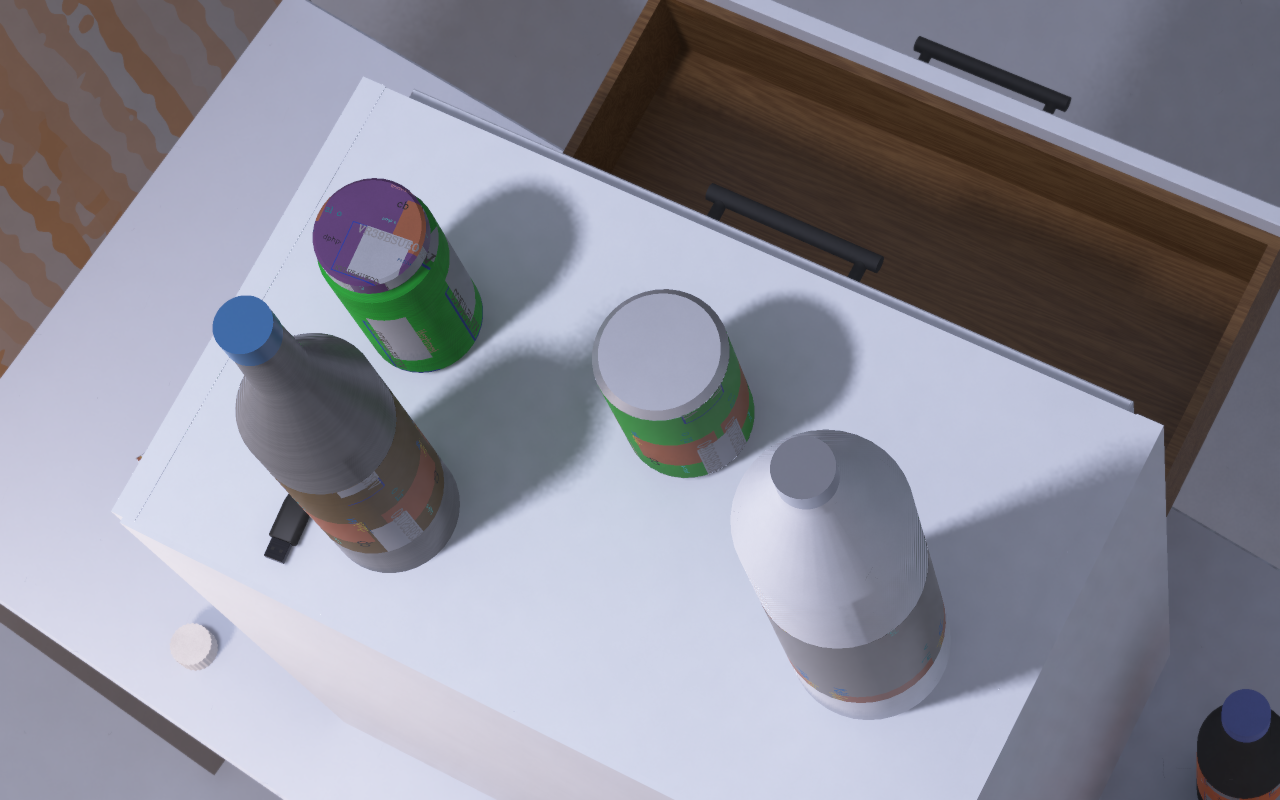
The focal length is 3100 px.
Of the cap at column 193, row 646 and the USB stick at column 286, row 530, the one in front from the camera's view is the USB stick.
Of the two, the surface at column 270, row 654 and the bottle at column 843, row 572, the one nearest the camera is the bottle at column 843, row 572.
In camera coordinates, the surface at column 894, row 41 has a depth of 3.31 metres.
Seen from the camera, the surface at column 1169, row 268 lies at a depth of 2.11 metres.
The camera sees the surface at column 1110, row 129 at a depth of 3.23 metres.
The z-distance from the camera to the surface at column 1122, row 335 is 2.10 metres.
